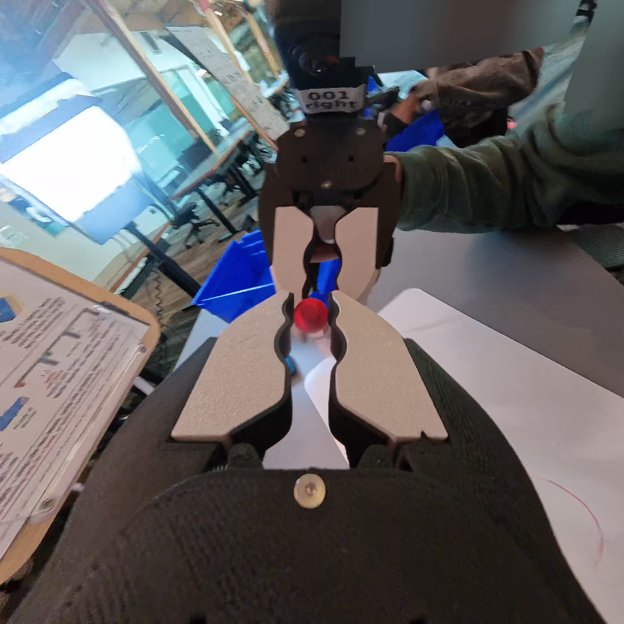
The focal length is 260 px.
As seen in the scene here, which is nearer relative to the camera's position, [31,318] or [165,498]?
[165,498]

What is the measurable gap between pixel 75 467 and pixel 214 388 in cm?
35.4

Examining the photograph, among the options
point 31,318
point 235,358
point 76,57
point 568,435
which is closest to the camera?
point 235,358

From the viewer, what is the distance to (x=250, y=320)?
104 mm

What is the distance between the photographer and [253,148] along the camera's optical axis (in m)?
4.227

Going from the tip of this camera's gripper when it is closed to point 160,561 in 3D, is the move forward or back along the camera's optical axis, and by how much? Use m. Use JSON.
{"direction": "back", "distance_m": 0.103}

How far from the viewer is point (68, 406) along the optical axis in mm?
319

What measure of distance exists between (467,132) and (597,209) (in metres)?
0.581

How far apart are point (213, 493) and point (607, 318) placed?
0.375 metres

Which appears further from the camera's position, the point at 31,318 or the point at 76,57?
the point at 76,57

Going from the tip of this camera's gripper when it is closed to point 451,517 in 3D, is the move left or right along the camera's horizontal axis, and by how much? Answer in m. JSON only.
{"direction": "right", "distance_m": 0.025}

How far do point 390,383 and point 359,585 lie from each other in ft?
0.150

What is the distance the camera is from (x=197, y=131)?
466.9 centimetres

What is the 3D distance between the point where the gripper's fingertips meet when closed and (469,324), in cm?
26.8

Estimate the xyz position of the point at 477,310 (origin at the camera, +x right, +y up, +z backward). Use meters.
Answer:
(0.210, 0.002, -0.332)

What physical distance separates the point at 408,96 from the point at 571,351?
28.40 inches

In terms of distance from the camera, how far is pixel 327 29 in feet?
0.334

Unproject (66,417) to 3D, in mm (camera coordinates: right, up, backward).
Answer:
(-294, -126, -313)

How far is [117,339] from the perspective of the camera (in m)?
0.389

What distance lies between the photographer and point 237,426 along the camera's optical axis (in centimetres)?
6.5

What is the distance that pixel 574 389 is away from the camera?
0.781ft

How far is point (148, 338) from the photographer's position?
420 millimetres

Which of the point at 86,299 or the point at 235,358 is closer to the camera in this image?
the point at 235,358

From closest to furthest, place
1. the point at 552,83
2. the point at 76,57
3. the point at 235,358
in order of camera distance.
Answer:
the point at 235,358, the point at 552,83, the point at 76,57

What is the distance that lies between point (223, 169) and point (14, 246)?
3.189m

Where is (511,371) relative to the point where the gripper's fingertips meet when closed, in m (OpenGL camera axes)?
(0.207, -0.071, -0.127)

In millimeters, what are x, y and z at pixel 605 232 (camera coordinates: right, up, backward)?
(437, 118, -390)
